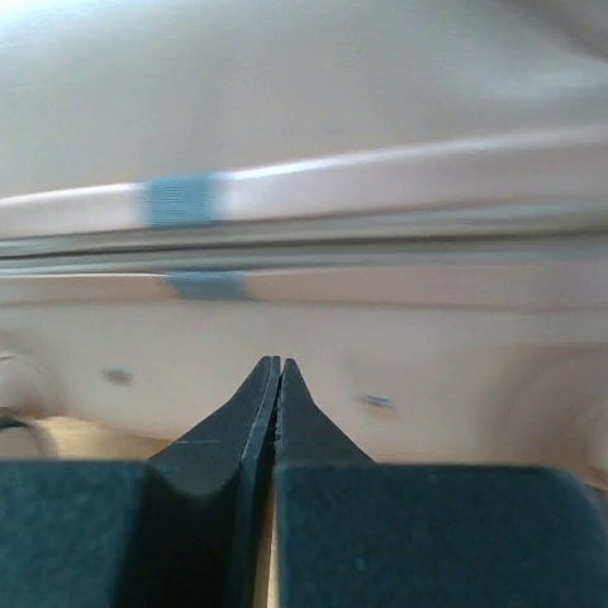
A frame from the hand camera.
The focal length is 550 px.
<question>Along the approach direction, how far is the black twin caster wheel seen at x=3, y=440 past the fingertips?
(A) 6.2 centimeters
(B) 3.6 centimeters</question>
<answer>B</answer>
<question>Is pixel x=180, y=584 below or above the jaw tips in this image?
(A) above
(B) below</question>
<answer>B</answer>
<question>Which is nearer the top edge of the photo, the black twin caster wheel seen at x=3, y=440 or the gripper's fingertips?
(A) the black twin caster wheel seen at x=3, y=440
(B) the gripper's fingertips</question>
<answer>B</answer>
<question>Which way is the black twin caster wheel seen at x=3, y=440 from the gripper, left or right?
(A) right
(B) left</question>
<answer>B</answer>
